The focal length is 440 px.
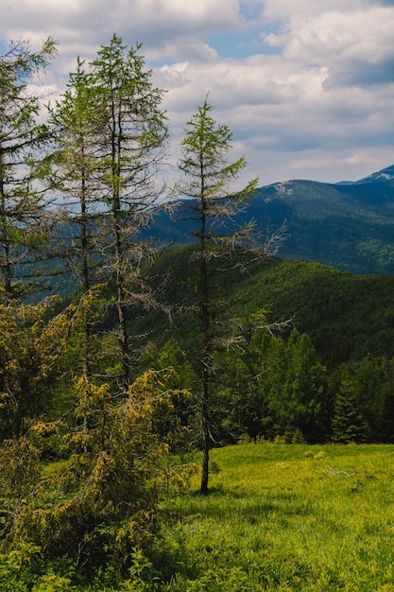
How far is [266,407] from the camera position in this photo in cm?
6250

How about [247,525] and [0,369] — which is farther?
[247,525]

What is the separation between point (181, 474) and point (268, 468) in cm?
2213

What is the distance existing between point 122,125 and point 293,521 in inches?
518

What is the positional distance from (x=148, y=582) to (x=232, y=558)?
2.11m

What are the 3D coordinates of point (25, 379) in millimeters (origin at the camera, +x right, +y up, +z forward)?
(-3150, -1540, 8188)

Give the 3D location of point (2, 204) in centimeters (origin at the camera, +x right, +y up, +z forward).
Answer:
(-484, 227, 1106)

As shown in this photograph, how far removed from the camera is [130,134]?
14.8 meters

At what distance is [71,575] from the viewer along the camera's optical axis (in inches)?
250

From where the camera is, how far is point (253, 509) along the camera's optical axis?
1483cm

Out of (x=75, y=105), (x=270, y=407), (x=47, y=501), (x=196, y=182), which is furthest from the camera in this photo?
(x=270, y=407)

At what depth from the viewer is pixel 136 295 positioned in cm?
1383

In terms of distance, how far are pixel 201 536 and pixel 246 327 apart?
29.2ft

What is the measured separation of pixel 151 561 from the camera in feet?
23.3

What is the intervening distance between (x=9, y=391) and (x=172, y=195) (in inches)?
370

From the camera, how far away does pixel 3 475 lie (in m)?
7.42

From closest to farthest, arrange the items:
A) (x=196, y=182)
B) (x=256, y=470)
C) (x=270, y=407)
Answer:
(x=196, y=182), (x=256, y=470), (x=270, y=407)

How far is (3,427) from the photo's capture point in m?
8.08

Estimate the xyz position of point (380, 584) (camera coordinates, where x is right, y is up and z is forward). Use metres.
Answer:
(2.79, -4.39, 6.77)

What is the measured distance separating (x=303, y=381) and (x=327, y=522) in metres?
51.1

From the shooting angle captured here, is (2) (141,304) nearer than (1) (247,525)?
No

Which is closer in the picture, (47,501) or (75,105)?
(47,501)

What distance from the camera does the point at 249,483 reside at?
22453mm
